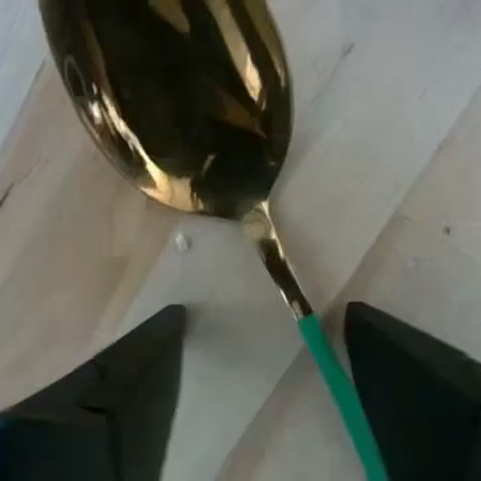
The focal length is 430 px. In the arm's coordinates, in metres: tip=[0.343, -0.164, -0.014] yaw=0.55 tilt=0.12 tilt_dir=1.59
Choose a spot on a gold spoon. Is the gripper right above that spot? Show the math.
Gold spoon: pixel (177, 108)
Where the gripper would land: (266, 317)
Error right in the image ≈ -0.021 m
Error up in the image ≈ 0.050 m
Image right, in the arm's axes = (cos(yaw), sin(yaw)) = (cos(0.55), sin(0.55)) = (0.853, 0.523)
Image up, in the arm's axes = (-sin(yaw), cos(yaw)) = (-0.523, 0.853)
Move = error right × image right + error up × image up = -0.021 × (0.853, 0.523) + 0.050 × (-0.523, 0.853) = (-0.044, 0.032) m
Target = tip + move = (0.343, -0.164) + (-0.044, 0.032) = (0.299, -0.132) m
Length of the move = √((-0.044)² + 0.032²) = 0.054 m
Lined up (within 0.02 m)? 0.054 ≥ 0.02, so no
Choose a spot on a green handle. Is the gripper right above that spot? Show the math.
Green handle: pixel (338, 388)
Where the gripper would land: (266, 317)
Error right in the image ≈ 0.018 m
Error up in the image ≈ -0.017 m
Image right, in the arm's axes = (cos(yaw), sin(yaw)) = (cos(0.55), sin(0.55)) = (0.853, 0.523)
Image up, in the arm's axes = (-sin(yaw), cos(yaw)) = (-0.523, 0.853)
Move = error right × image right + error up × image up = 0.018 × (0.853, 0.523) + (-0.017) × (-0.523, 0.853) = (0.024, -0.005) m
Target = tip + move = (0.343, -0.164) + (0.024, -0.005) = (0.367, -0.169) m
Length of the move = √(0.024² + (-0.005)²) = 0.025 m
Lined up (within 0.02 m)? 0.025 ≥ 0.02, so no
